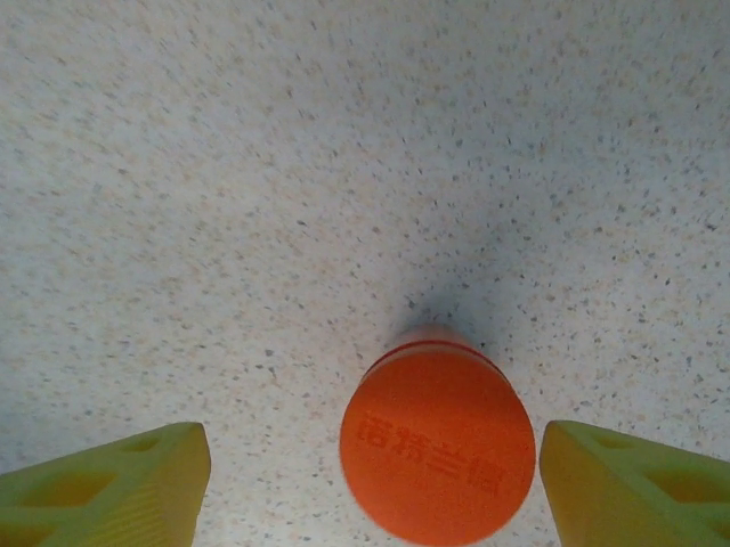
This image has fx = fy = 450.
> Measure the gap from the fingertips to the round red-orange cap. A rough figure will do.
3 centimeters
